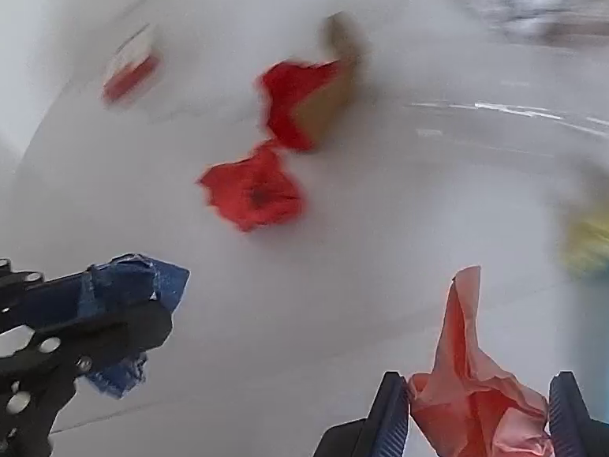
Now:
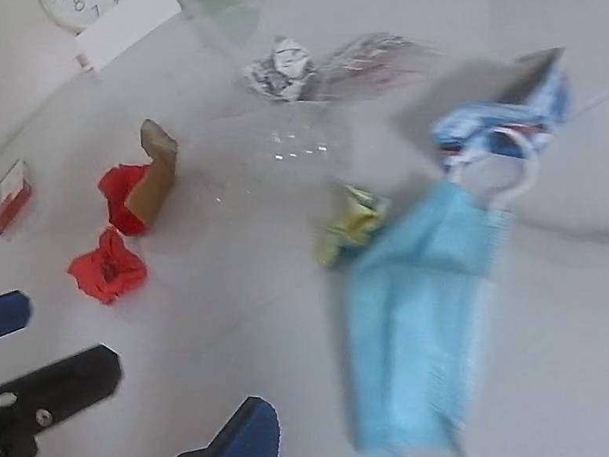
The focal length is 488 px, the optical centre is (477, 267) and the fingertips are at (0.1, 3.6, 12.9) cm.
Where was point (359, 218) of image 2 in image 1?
out of view
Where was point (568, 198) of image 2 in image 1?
out of view
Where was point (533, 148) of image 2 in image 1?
out of view
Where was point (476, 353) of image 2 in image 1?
out of view
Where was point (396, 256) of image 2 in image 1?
out of view
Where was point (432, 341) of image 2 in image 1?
out of view
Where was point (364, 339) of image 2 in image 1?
out of view
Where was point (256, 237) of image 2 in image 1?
[472, 203]
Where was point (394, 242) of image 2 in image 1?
out of view
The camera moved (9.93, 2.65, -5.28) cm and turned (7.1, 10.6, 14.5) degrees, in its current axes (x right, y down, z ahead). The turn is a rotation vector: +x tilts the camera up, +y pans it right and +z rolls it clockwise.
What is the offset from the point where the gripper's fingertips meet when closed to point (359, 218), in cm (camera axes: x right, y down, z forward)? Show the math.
In image 1: out of view, so can't triangulate
Depth ≈ 27.5 cm
Right of the camera ≈ -6.8 cm
Down from the camera ≈ -2.8 cm
From the fingertips = (right, down, depth) − fingertips = (-6.8, -2.8, 27.5) − (0.1, 3.6, 12.9) = (-6.9, -6.4, 14.6) cm
Would the fingertips close on that exact spot? no
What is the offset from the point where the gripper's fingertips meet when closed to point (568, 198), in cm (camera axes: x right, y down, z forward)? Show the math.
In image 1: out of view, so can't triangulate
Depth ≈ 28.9 cm
Right of the camera = (x − centre x) × depth / focal length = (568 − 477) × 28.9 / 488 = 5.4 cm
Down from the camera = (y − centre y) × depth / focal length = (198 − 267) × 28.9 / 488 = -4.1 cm
From the fingertips = (right, down, depth) − fingertips = (5.4, -4.1, 28.9) − (0.1, 3.6, 12.9) = (5.3, -7.7, 16.0) cm
Would the fingertips close on that exact spot? no
